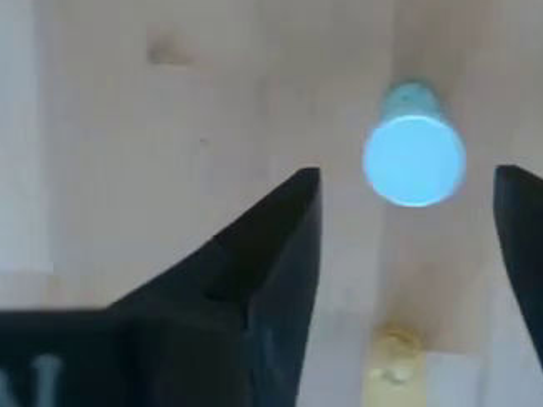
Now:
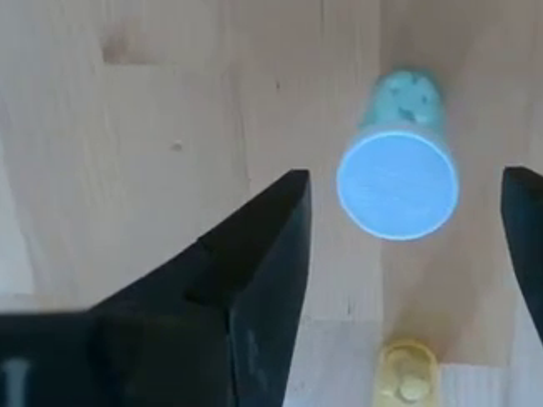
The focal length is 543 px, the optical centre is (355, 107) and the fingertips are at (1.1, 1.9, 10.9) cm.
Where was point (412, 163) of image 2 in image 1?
[427, 145]
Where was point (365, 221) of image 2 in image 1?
[384, 190]
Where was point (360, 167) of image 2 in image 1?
[385, 144]
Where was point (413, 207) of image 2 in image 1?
[425, 179]
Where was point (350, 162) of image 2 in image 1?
[377, 139]
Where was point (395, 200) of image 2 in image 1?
[411, 173]
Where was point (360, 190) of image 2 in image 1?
[384, 163]
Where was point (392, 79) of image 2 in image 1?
[401, 89]
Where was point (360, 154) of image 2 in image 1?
[386, 133]
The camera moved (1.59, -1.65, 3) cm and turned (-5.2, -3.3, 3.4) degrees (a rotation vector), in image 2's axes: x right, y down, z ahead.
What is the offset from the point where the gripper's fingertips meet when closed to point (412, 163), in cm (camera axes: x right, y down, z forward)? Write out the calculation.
Match in image 1: (427, 145)
Lens distortion: small
Corrected for the turn = (427, 145) rotated by (5.2, 3.3, -3.4) degrees = (460, 90)
Parallax in y = 90 - 163 = -73 px
Pixels from centre = 90 - 107 = -17 px
Depth = (focal length * move down - pixels from centre * move ahead) / parallax = (543 * (-1.65) - (-17) * 3) / (-73) = (-895.95 - (-51)) / (-73) = -844.95 / (-73) = 11.6 cm
Right of the camera = (x - centre x) * depth / focal length = (412 - 355) * 11.6 / 543 = 1.2 cm
Down from the camera = (y - centre y) * depth / focal length = (163 - 107) * 11.6 / 543 = 1.2 cm
Offset = (right, down, depth) - fingertips = (1.2, 1.2, 11.6) - (1.1, 1.9, 10.9) = (0.1, -0.7, 0.7) cm
Between the fingers? maybe
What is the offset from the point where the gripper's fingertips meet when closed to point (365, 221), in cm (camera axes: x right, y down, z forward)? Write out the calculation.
Match in image 1: (384, 190)
Lens distortion: small
Corrected for the turn = (384, 190) rotated by (5.2, 3.3, -3.4) degrees = (418, 138)
Parallax in y = 138 - 221 = -83 px
Pixels from centre = 138 - 107 = 31 px
Depth = (focal length * move down - pixels from centre * move ahead) / parallax = (543 * (-1.65) - 31 * 3) / (-83) = (-895.95 - 93) / (-83) = -988.95 / (-83) = 11.9 cm
Right of the camera = (x - centre x) * depth / focal length = (365 - 355) * 11.9 / 543 = 0.2 cm
Down from the camera = (y - centre y) * depth / focal length = (221 - 107) * 11.9 / 543 = 2.5 cm
Offset = (right, down, depth) - fingertips = (0.2, 2.5, 11.9) - (1.1, 1.9, 10.9) = (-0.9, 0.6, 1.0) cm
Between the fingers? maybe
